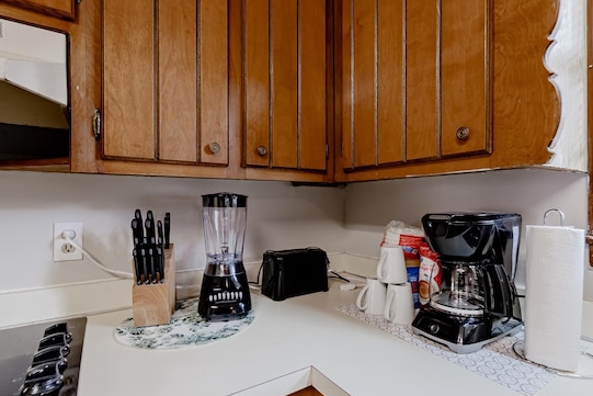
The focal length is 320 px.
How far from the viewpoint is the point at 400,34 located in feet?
3.15

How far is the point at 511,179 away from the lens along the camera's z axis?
38.5 inches

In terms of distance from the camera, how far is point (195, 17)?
99 centimetres

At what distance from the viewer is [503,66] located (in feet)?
2.39

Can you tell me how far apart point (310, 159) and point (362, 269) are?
2.14 ft

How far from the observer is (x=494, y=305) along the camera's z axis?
837 millimetres

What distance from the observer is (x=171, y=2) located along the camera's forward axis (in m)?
0.95

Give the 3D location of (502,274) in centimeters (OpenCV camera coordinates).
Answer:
(55, 20, 84)

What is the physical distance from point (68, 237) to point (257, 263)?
0.68 m

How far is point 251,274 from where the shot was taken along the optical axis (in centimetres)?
141

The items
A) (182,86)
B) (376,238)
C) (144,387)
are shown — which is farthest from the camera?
(376,238)

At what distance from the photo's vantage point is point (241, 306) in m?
1.04

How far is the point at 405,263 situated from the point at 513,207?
1.22 feet

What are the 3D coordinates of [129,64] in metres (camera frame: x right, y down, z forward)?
(-0.45, -0.36, 0.90)

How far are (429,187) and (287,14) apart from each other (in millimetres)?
815

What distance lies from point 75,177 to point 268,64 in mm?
735

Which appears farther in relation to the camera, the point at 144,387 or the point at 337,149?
the point at 337,149

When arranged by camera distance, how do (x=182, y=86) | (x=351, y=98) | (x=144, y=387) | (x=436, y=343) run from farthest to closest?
(x=351, y=98)
(x=182, y=86)
(x=436, y=343)
(x=144, y=387)

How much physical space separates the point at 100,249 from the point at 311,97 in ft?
2.96

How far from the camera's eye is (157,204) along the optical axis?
1221 mm

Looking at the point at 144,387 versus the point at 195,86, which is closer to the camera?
the point at 144,387

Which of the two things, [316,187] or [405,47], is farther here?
[316,187]

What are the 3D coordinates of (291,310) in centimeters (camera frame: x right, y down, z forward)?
(-2, 38, 110)
